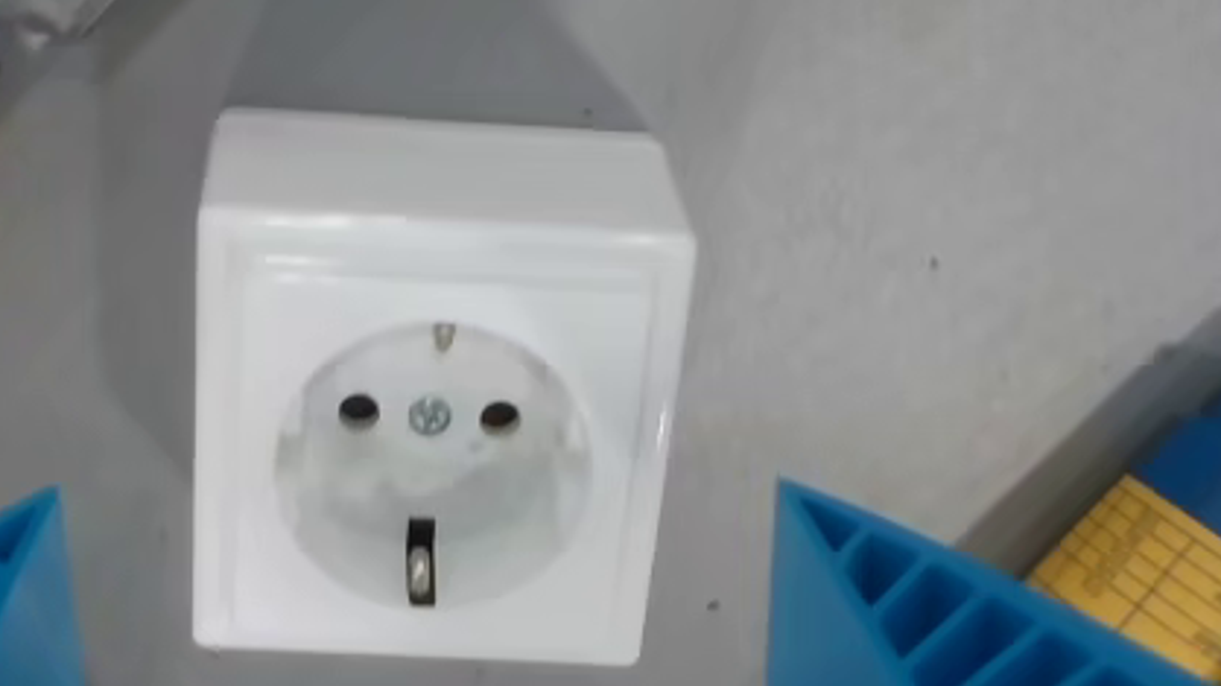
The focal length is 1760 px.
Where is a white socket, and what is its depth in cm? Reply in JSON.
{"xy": [442, 307], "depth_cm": 21.4}
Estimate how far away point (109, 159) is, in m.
0.253
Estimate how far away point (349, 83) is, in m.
0.250
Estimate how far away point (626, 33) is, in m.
0.248
